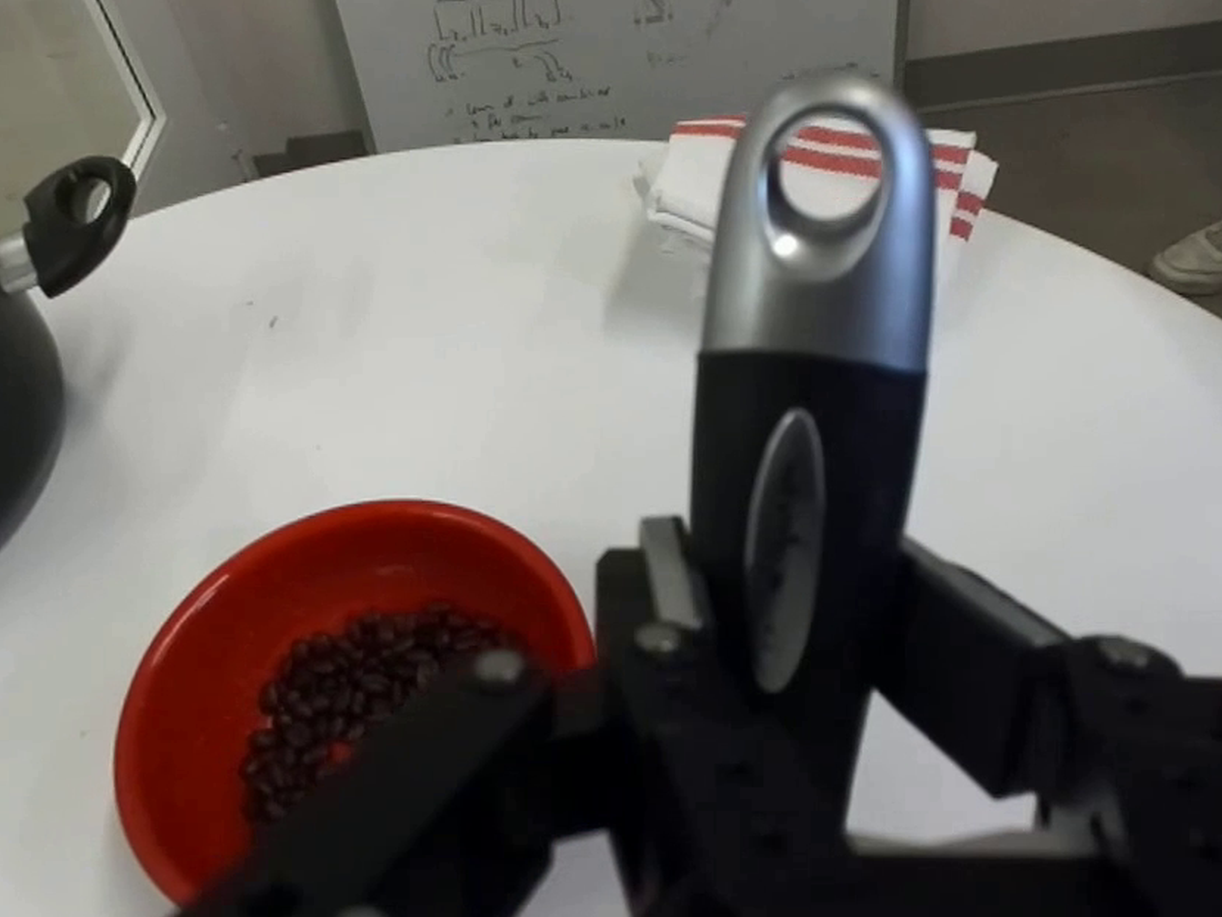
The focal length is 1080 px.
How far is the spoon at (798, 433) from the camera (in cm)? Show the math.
Actual size ≈ 3.0 cm
Opposite edges: (695, 425), (917, 443)
Apparent size = √((917 - 695)² + (443 - 425)²) = 223 px
Distance from the camera = focal length · actual size / apparent size = 1080 · 3.0 / 223 = 14.5 cm
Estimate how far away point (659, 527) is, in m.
0.163
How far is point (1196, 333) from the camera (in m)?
0.482
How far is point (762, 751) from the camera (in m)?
0.102
